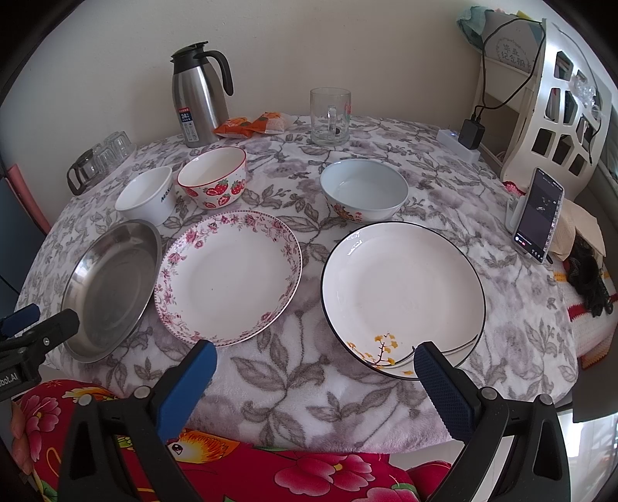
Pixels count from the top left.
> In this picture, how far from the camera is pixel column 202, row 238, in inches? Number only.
11.5
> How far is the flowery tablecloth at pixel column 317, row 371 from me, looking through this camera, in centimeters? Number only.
21.1
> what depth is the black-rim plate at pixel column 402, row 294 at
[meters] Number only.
0.250
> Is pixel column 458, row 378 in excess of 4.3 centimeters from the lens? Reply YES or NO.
YES
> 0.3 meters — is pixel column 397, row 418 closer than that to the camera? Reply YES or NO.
YES
